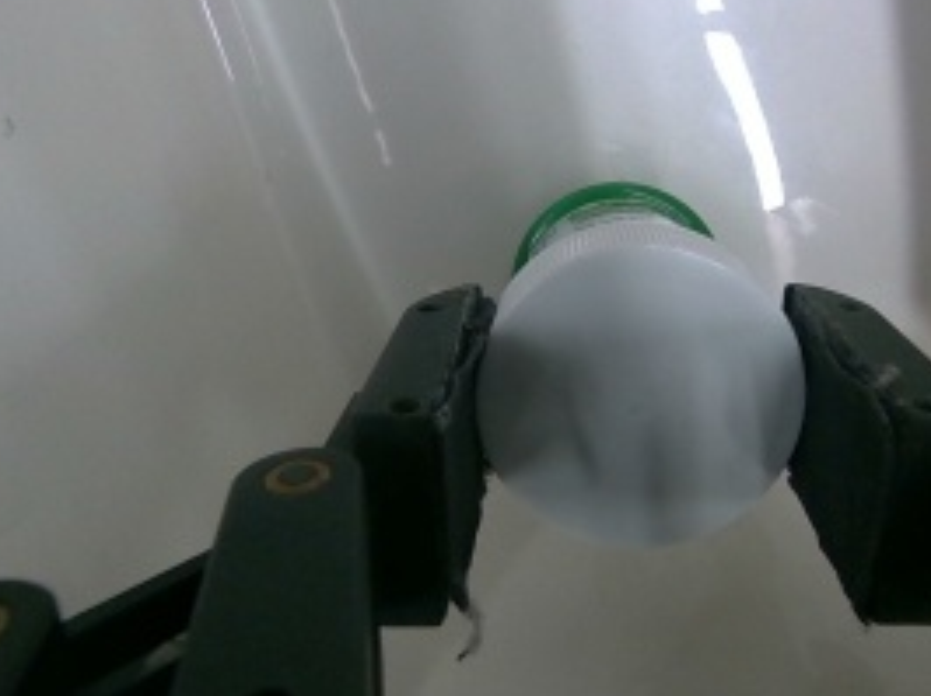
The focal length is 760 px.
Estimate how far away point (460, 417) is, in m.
0.081
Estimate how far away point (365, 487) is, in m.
0.075
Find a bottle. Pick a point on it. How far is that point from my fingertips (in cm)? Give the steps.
Where the fingertips would meet: at (632, 365), depth ≈ 11.2 cm
Bottle: at (638, 396), depth ≈ 8.9 cm
Forward = object depth − fingertip depth = 8.9 − 11.2 = -2.3 cm
Right of the fingertips ≈ -0.1 cm
Down from the fingertips ≈ 0.2 cm
Distance = √(forward² + right² + down²) = √((-2.3)² + (-0.1)² + 0.2²) = 2.3 cm
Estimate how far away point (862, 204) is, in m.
0.163
